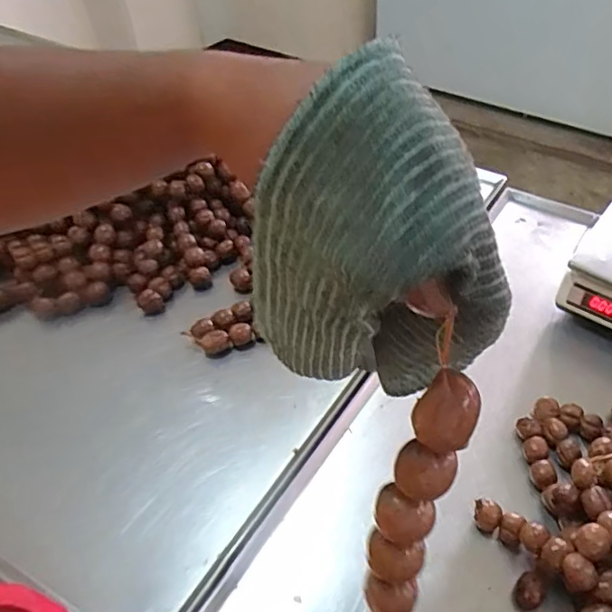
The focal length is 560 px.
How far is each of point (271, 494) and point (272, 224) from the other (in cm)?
53.1

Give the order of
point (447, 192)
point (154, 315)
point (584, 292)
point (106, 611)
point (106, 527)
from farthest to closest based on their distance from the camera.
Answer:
1. point (154, 315)
2. point (584, 292)
3. point (106, 527)
4. point (106, 611)
5. point (447, 192)

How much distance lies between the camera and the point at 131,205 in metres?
1.068

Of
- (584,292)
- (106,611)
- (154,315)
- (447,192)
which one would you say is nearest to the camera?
(447,192)

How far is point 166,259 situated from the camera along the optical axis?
40.98 inches

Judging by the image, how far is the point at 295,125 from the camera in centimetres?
25.2

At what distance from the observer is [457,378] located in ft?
0.883

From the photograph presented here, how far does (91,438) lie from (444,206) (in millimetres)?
734

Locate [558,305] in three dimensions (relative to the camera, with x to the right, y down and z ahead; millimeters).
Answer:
(444, -2, 913)

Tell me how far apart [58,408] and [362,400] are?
0.451 meters

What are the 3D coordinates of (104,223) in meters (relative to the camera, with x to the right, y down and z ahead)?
(-0.334, -0.142, 1.031)

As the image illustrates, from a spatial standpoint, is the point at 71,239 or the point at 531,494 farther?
the point at 71,239

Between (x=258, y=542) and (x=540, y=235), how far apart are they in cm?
80.5

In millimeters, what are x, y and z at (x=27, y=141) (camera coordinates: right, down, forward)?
(-144, -88, 326)

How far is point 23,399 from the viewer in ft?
2.988

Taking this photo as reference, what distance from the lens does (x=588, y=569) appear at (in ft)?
1.830

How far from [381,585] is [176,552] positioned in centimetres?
43.0

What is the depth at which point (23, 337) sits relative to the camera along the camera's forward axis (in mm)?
1001

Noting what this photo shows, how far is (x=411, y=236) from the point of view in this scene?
22.9cm

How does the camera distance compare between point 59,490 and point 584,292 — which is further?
point 584,292

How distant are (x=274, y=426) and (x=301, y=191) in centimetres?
58.8

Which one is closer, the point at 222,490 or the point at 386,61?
the point at 386,61

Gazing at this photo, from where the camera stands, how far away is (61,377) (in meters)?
0.945
